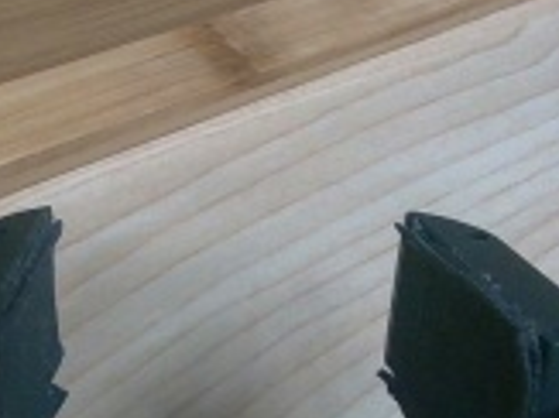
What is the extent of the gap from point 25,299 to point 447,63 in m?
0.15

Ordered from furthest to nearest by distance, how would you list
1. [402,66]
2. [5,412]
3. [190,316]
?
[402,66], [190,316], [5,412]

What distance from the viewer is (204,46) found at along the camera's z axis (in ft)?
0.56

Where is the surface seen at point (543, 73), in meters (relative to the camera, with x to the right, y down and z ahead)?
(0.069, -0.036, 0.213)

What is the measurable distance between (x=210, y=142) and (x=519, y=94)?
0.09m

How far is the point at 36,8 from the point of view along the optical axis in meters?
0.17

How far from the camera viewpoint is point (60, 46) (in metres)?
0.17

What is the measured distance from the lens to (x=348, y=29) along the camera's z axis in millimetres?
188

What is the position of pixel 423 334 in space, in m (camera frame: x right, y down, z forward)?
(0.018, 0.016, 0.097)

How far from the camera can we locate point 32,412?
85 millimetres

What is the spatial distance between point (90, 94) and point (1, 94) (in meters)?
0.02

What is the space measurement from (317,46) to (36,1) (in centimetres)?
6.8

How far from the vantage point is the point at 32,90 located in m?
0.15

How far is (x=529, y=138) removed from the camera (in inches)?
7.67

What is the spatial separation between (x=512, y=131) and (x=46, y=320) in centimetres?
13.8

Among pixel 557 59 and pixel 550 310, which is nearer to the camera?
pixel 550 310

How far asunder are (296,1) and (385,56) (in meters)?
0.03

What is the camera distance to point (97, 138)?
5.92 inches

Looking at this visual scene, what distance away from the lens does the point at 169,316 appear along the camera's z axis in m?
0.14

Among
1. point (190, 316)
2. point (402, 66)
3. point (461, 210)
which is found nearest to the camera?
point (190, 316)

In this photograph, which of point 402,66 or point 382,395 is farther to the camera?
point 402,66

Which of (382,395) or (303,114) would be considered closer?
(382,395)

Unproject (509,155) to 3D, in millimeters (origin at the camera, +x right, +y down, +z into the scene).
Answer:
(54, -12, 189)
